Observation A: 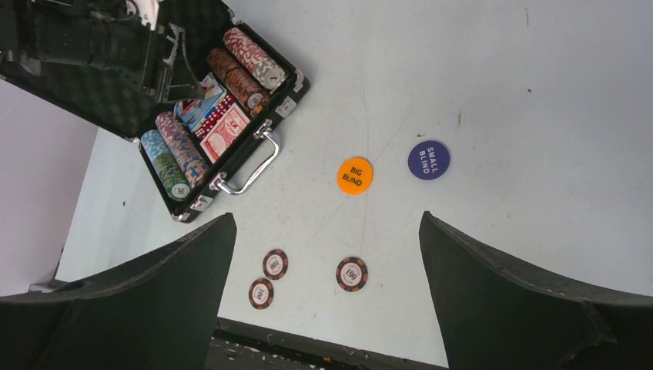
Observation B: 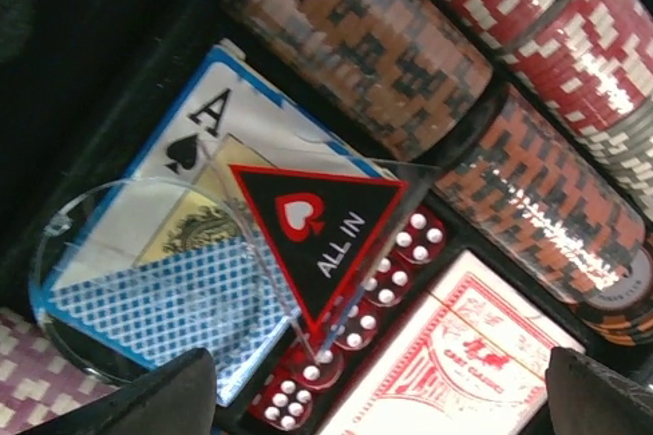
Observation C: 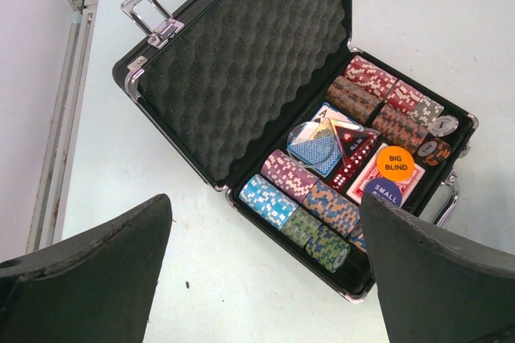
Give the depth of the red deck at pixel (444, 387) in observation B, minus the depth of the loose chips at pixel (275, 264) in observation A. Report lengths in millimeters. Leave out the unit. -240
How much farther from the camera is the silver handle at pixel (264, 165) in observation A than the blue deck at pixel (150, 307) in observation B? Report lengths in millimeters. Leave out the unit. 327
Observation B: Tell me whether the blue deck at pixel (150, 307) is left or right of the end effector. left
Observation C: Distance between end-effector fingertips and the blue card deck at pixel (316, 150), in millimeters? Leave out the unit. 290
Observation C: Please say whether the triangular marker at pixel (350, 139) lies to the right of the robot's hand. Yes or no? Yes
